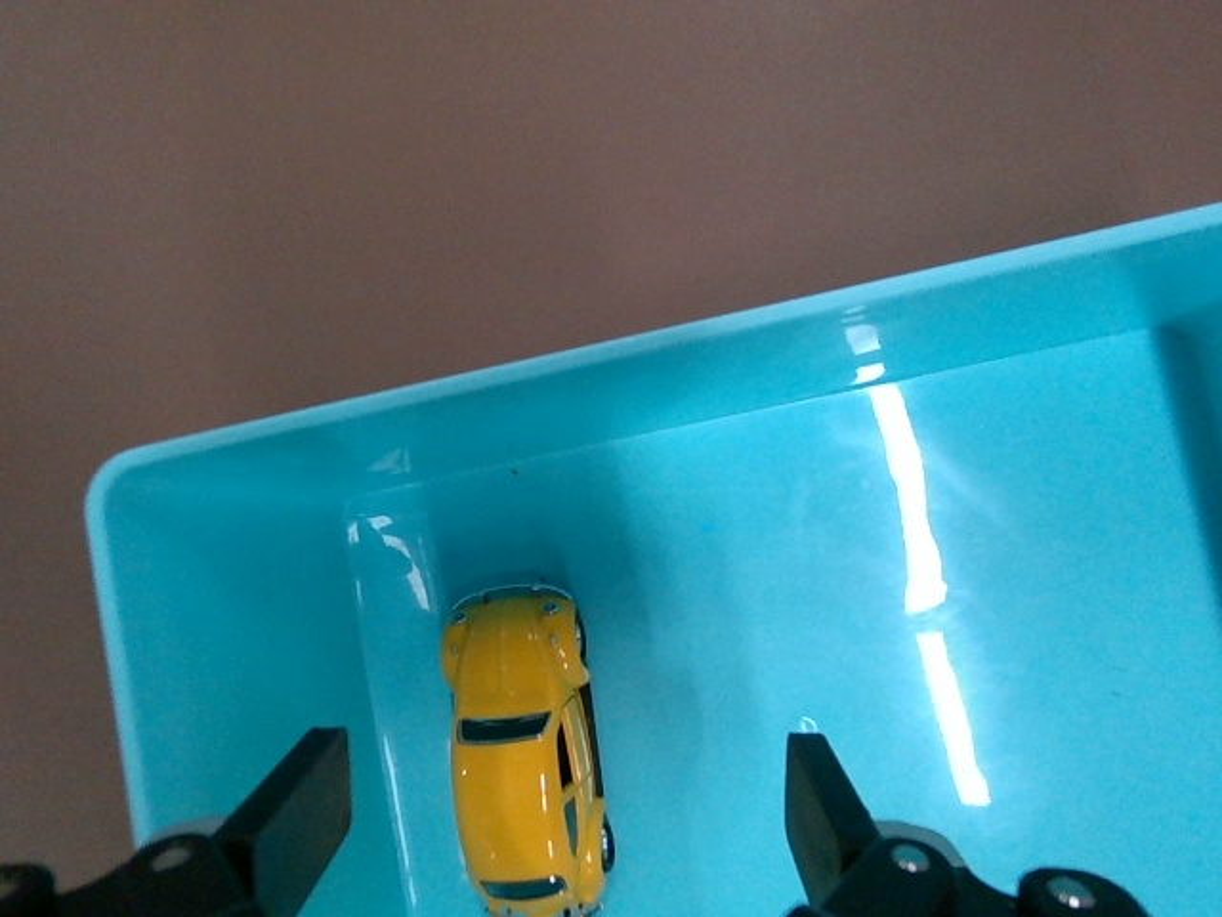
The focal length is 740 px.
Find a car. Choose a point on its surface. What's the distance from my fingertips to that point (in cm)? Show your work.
Where the fingertips would meet: pixel (570, 746), depth ≈ 16.4 cm
Car: pixel (526, 742), depth ≈ 21.3 cm
Forward = object depth - fingertip depth = 21.3 - 16.4 = 4.9 cm
Right of the fingertips ≈ -1.6 cm
Down from the fingertips ≈ 1.7 cm
Total distance = √(forward² + right² + down²) = √(4.9² + (-1.6)² + 1.7²) = 5.4 cm
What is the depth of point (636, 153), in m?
0.254
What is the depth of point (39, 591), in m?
0.275
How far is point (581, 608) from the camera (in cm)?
25.0
